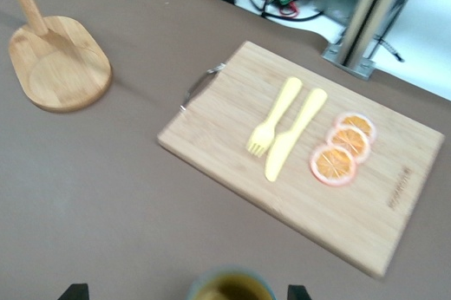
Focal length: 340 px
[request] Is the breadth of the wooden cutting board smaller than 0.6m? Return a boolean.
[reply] True
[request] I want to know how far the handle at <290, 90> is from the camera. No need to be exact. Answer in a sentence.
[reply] The handle at <290, 90> has a depth from the camera of 0.50m.
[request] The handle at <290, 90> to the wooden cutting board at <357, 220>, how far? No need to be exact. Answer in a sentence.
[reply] The real-world distance between the handle at <290, 90> and the wooden cutting board at <357, 220> is approximately 0.21m.
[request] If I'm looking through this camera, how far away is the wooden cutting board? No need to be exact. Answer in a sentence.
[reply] The photo places the wooden cutting board at a depth of 0.41m.
